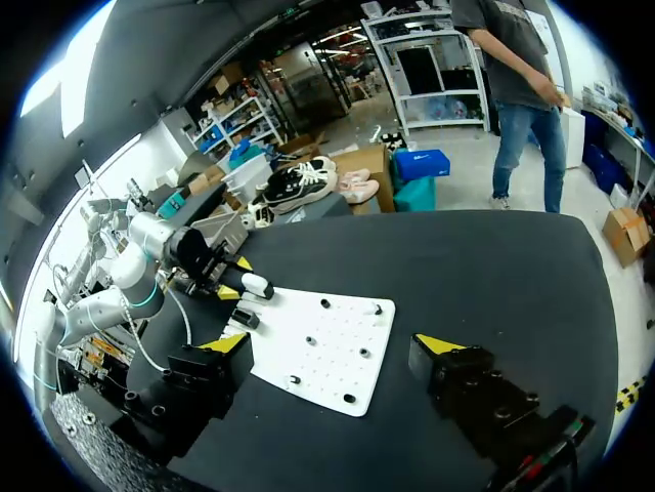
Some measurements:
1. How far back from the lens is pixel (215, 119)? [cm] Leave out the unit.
307
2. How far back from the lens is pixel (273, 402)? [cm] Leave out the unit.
25
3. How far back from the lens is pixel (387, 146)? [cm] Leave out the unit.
143
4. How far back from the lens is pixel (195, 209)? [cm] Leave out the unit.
124
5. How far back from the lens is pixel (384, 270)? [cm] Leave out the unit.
33
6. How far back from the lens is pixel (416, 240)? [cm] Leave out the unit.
34
